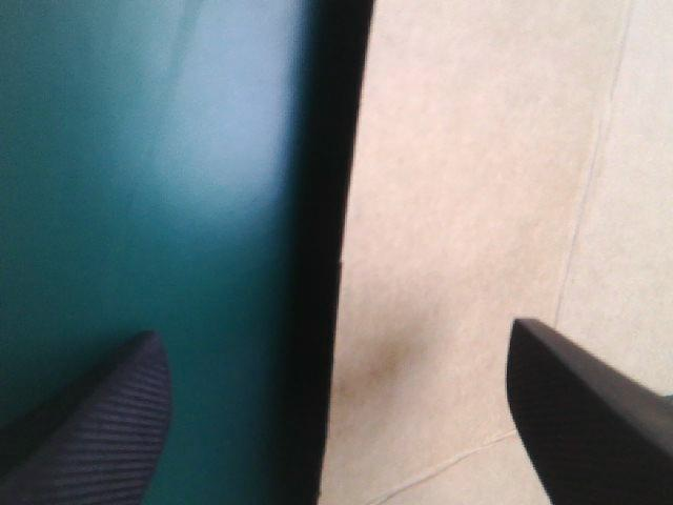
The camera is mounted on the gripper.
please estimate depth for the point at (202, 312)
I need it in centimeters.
12.3
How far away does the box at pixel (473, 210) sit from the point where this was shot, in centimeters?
13.9
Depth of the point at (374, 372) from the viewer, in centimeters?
13.1
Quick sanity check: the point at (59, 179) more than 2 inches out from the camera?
yes
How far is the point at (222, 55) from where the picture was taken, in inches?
4.4
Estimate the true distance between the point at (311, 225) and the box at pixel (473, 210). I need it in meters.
0.044
